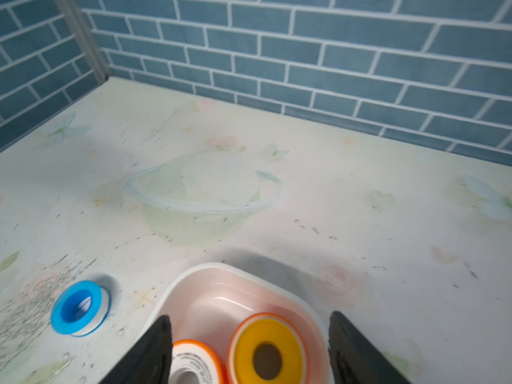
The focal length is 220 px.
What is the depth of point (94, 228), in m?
0.34
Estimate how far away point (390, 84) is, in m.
0.40
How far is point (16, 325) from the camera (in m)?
0.26
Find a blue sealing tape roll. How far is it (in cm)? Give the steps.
Location: (80, 311)
Edge pixels: (58, 297), (102, 322)
Apparent size = sqrt((102 - 58)**2 + (322 - 297)**2) = 51 px
True size ~ 6.1 cm
Distance = focal length * true size / apparent size = 220 * 6.1 / 51 = 26.3 cm
